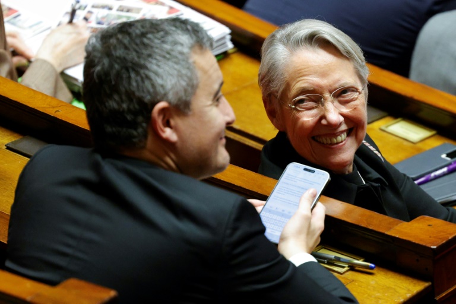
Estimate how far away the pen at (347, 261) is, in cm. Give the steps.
Opposite edges: (311, 254), (375, 267)
True span across the line of sight: about 9.8 cm
Apparent span = sqrt((375 - 311)^2 + (267 - 254)^2) = 65 px
Focal length: about 2760 px
Depth = focal length * true span / apparent span = 2760 * 9.8 / 65 = 416.1 cm
